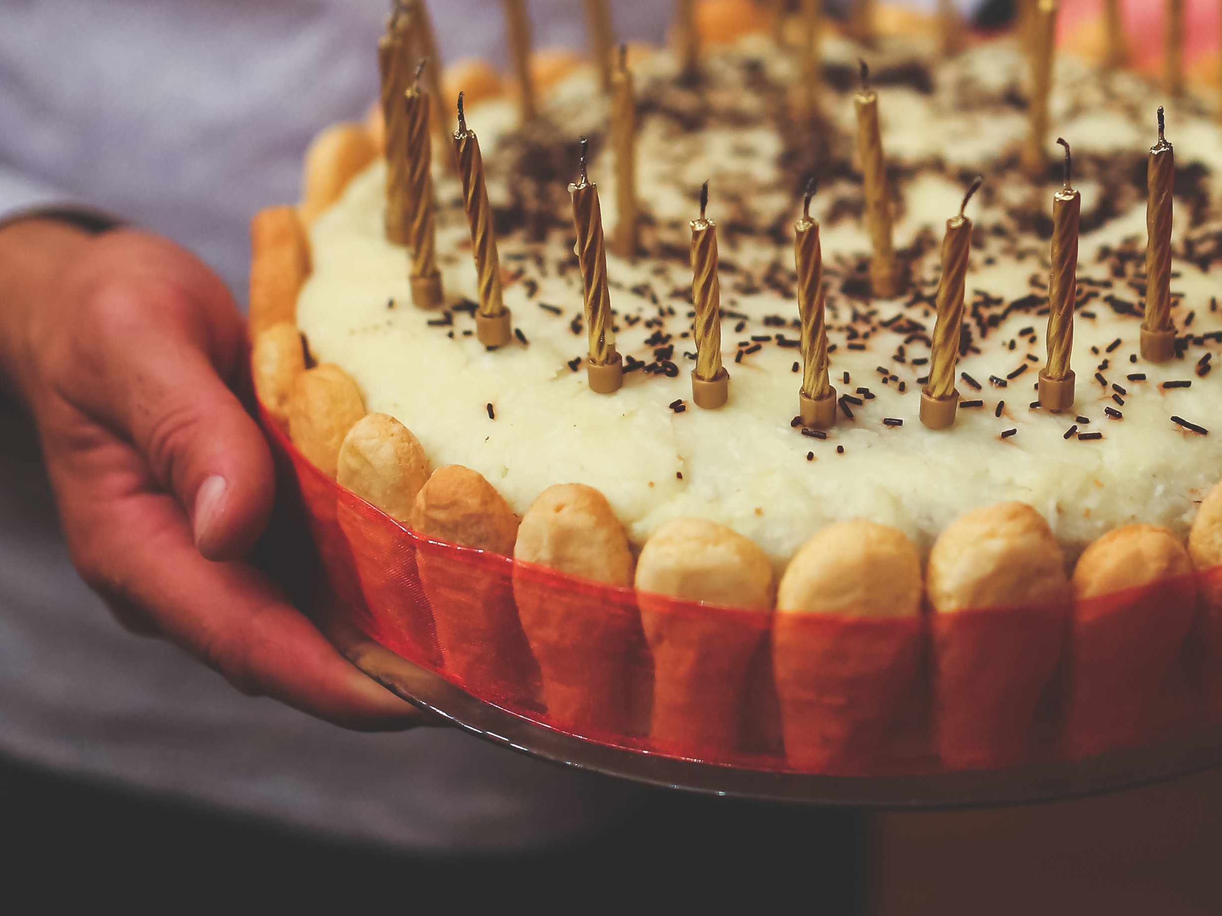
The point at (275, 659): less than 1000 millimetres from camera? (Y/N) Y
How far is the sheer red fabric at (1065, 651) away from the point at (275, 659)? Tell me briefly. 169 millimetres
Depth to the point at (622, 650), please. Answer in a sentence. It's roughly 507 millimetres from the lens.
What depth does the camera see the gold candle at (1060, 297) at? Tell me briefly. Roughly 526 millimetres.
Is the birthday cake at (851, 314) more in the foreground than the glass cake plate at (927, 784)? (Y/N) N
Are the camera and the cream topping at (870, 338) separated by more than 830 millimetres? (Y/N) N
